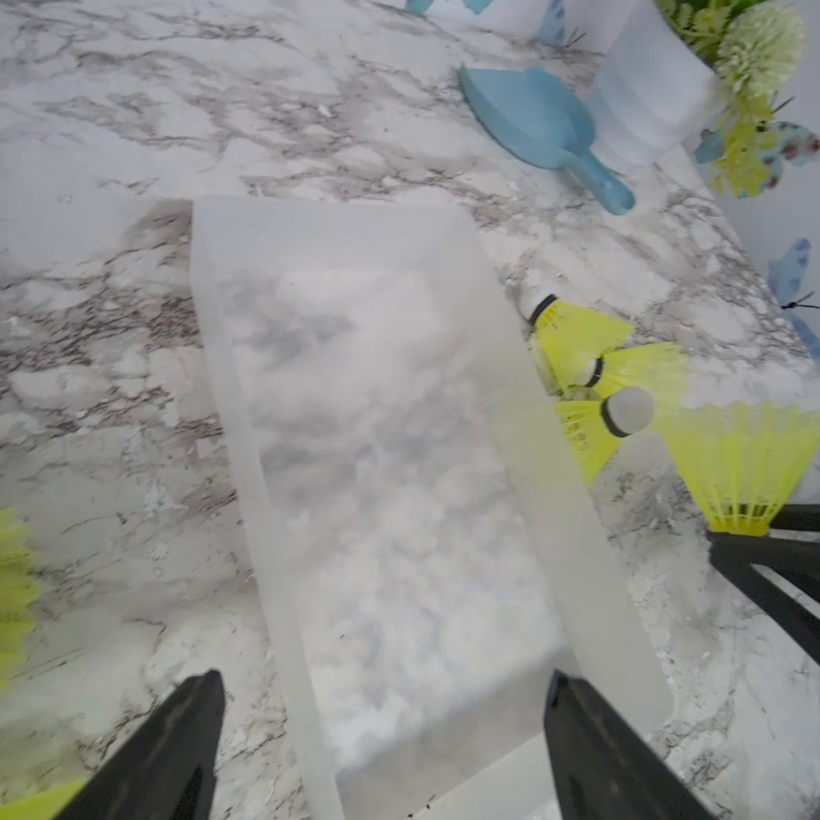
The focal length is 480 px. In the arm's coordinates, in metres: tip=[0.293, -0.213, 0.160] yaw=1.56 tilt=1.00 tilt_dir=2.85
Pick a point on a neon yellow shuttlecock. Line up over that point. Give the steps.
Neon yellow shuttlecock: pixel (745, 451)
Spot straight below the gripper: (253, 689)
Error right in the image ≈ 0.189 m
Error up in the image ≈ 0.090 m
Image right, in the arm's axes = (cos(yaw), sin(yaw)) = (cos(1.56), sin(1.56)) = (0.011, 1.000)
Image up, in the arm's axes = (-sin(yaw), cos(yaw)) = (-1.000, 0.011)
Move = error right × image right + error up × image up = 0.189 × (0.011, 1.000) + 0.090 × (-1.000, 0.011) = (-0.088, 0.190) m
Goal = tip + move = (0.293, -0.213) + (-0.088, 0.190) = (0.205, -0.023) m
Length of the move = √((-0.088)² + 0.190²) = 0.209 m
Lined up before moving (within 0.02 m)? 0.209 ≥ 0.02, so no
